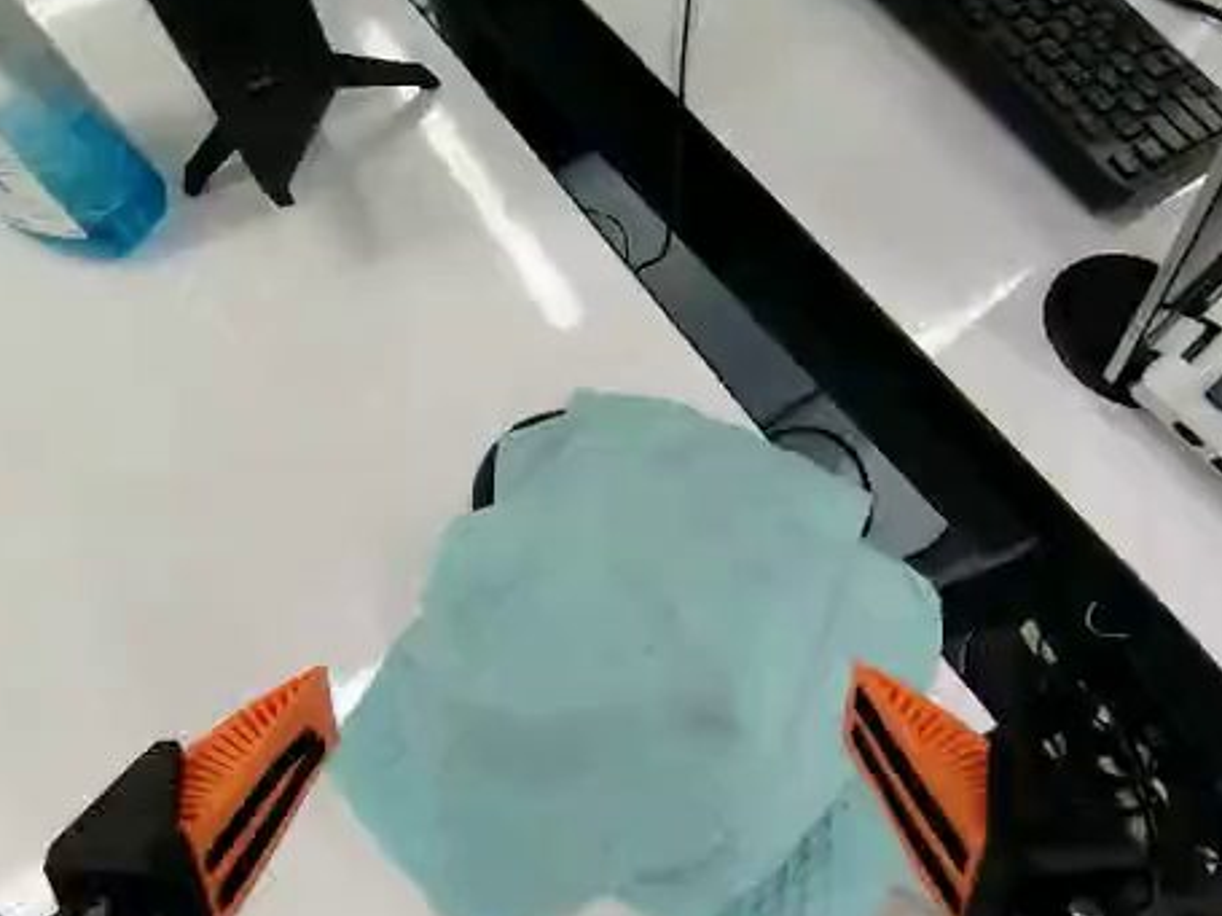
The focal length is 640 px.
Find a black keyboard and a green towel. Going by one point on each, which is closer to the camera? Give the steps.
Black keyboard: at (1013, 22), depth ≈ 33.8 cm
Green towel: at (624, 648), depth ≈ 23.2 cm
Compare the depths: 23.2 < 33.8
Closer: green towel
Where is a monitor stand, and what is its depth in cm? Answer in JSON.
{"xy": [251, 33], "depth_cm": 25.1}
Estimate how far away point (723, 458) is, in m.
0.270
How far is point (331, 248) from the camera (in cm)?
34.5
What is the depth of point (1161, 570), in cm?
28.5
